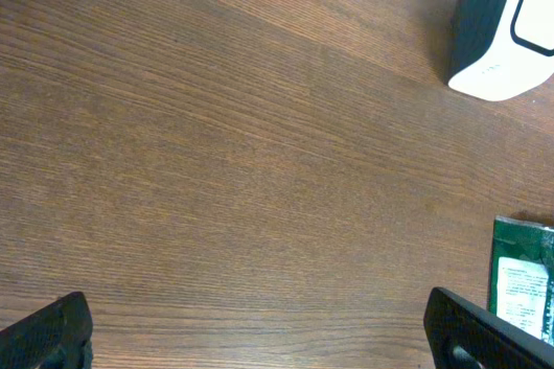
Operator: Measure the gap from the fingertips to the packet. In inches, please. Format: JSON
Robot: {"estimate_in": 16.1}
